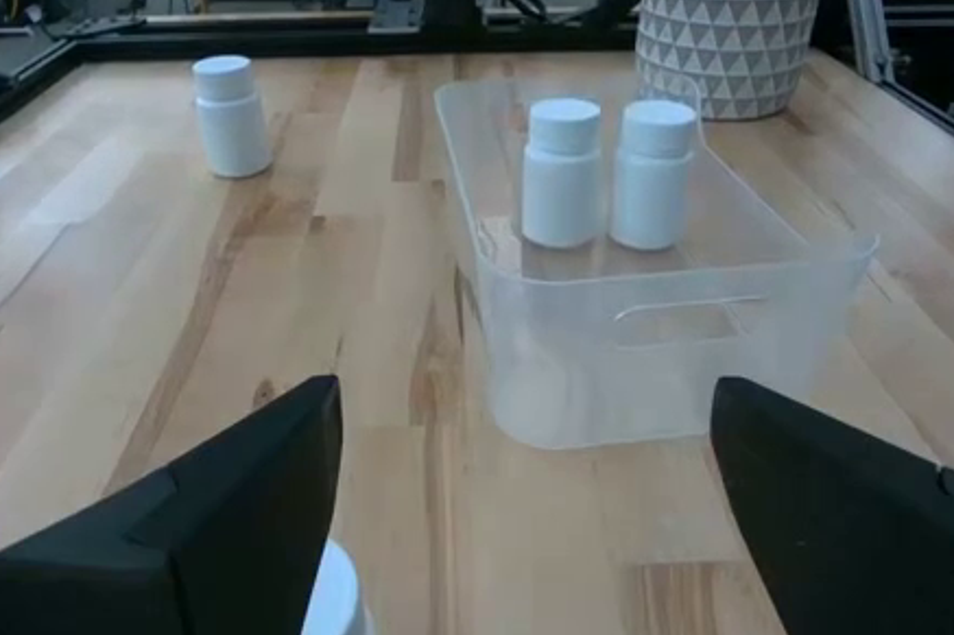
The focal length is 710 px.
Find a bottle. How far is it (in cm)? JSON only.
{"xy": [559, 204], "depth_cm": 39.6}
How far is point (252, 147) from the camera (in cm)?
50.0
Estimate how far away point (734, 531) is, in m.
0.254
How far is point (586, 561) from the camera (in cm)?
24.3
